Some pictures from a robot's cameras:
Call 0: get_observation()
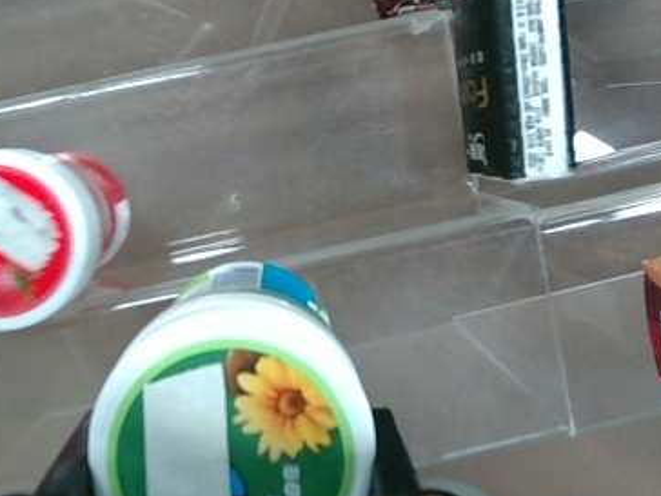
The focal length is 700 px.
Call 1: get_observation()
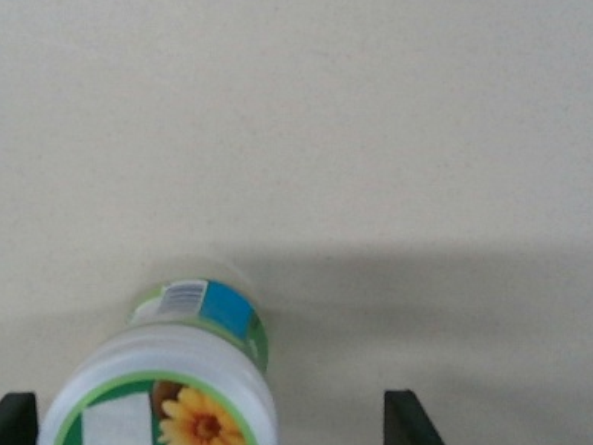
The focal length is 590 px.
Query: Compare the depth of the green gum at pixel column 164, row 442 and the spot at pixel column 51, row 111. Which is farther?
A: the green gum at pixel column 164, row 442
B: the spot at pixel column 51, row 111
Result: B
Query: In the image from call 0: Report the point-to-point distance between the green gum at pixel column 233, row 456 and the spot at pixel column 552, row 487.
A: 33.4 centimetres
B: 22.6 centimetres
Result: A
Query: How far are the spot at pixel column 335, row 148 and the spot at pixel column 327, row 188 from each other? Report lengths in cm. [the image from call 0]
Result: 2.2 centimetres
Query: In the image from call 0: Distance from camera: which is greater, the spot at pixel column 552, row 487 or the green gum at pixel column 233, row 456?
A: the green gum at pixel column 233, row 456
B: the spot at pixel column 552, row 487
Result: B
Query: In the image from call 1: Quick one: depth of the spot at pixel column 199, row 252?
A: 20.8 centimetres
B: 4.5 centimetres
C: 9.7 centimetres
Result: A
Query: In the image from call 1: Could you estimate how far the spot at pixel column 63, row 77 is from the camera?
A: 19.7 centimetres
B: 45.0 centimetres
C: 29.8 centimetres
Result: A
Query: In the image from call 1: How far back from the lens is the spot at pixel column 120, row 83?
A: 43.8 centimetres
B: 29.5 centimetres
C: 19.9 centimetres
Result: C
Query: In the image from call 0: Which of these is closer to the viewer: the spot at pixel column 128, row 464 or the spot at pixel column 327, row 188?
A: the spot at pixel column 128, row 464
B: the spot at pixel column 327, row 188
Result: A
